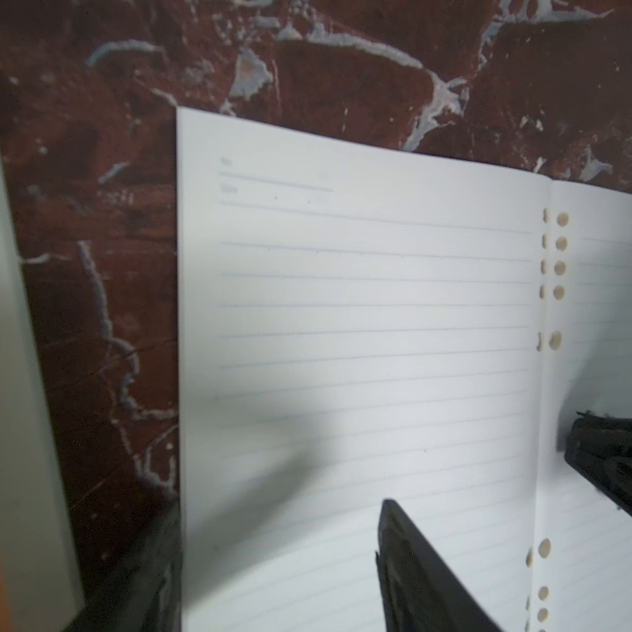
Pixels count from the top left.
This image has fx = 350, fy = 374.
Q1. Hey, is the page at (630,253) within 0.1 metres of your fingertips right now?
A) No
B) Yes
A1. A) No

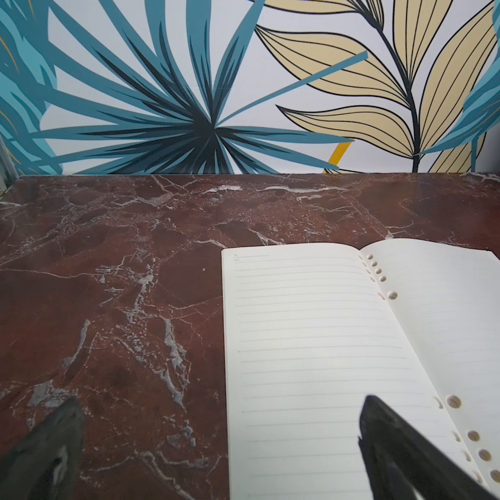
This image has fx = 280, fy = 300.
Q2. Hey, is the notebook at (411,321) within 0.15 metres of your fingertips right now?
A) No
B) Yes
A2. A) No

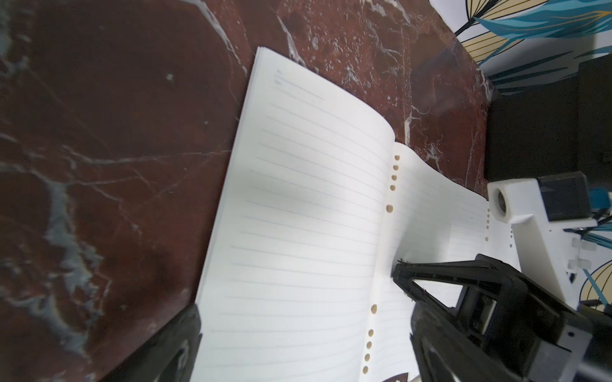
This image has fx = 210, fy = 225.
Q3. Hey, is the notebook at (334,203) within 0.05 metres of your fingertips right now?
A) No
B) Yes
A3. A) No

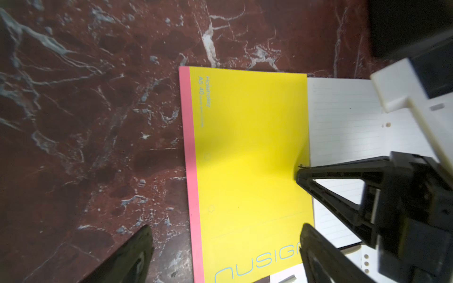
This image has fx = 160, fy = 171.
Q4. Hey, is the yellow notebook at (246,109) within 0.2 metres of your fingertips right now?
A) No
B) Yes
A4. B) Yes

